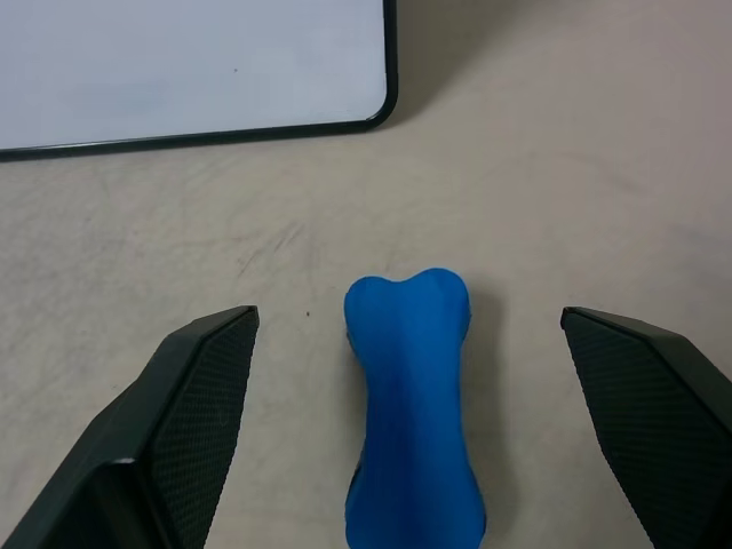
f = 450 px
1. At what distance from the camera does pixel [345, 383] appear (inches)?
5.4 in
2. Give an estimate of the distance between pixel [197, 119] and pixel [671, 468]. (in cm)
16.9 cm
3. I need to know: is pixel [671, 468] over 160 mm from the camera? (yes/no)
No
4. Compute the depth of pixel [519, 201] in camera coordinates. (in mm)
161 mm
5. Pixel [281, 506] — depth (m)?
0.121 m
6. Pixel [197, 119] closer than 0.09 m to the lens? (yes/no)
No
